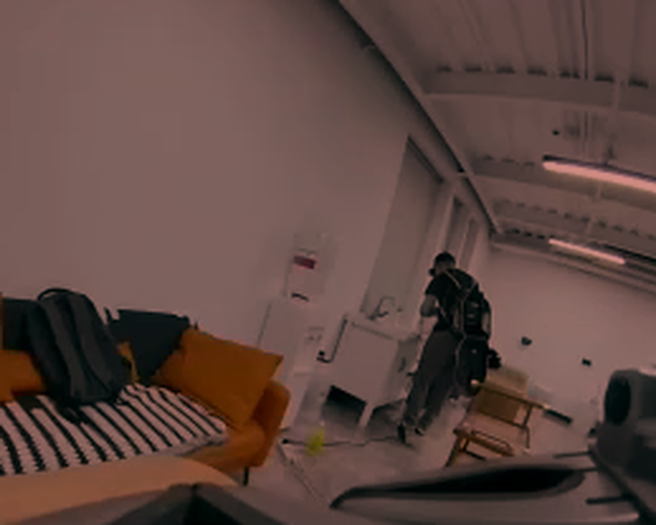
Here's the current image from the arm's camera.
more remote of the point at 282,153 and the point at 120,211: The point at 282,153.
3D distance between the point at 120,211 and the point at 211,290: 0.68 metres.
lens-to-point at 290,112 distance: 2.19 metres.
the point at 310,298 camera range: 2.34 metres.
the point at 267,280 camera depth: 2.29 metres.
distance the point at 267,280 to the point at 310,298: 0.28 metres.
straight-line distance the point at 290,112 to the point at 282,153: 0.24 metres.
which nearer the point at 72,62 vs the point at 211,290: The point at 72,62.
